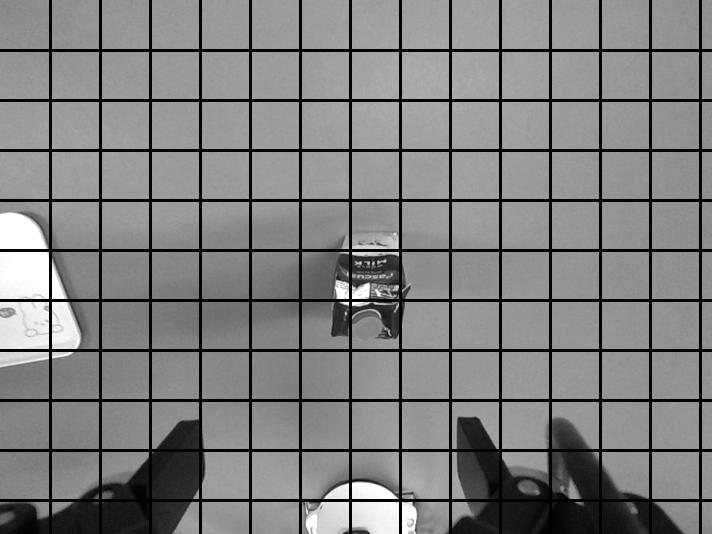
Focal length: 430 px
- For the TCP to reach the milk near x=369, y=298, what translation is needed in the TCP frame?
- right by 0.9 inches, up by 0.1 inches and forward by 9.8 inches
